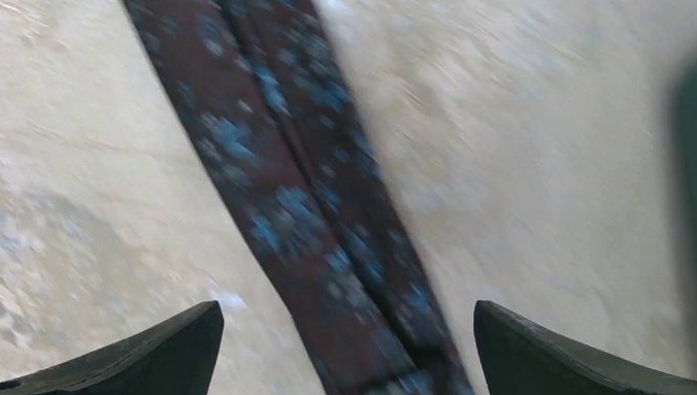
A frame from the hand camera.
point column 444, row 167 z-depth: 18 cm.
point column 290, row 394 z-depth: 22 cm.
point column 667, row 105 z-depth: 17 cm.
point column 9, row 95 z-depth: 17 cm.
